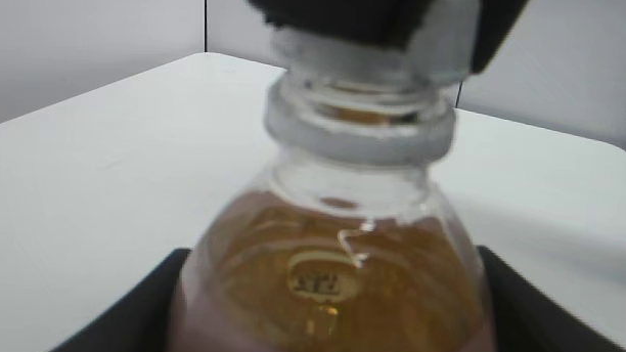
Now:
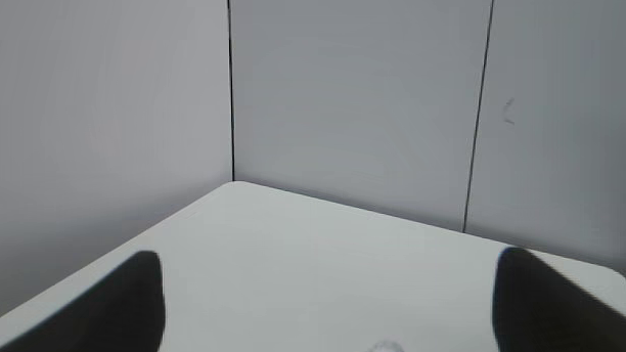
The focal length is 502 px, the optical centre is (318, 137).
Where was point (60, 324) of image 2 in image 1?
on the gripper
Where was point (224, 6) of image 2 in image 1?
out of view
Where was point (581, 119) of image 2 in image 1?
out of view
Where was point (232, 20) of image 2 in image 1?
out of view
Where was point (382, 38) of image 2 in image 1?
out of view
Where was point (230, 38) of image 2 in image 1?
out of view
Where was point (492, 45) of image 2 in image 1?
out of view
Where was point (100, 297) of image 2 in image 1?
on the gripper
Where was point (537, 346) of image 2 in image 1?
on the gripper
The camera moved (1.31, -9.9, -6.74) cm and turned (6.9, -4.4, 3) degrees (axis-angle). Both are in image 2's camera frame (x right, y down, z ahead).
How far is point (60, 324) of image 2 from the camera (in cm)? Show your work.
Same point in image 1: it moves with the camera, so can't triangulate
Depth by eye ≈ 8.6 cm
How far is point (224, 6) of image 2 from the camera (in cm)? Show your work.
Same point in image 1: out of view, so can't triangulate
Depth by eye ≈ 75.9 cm
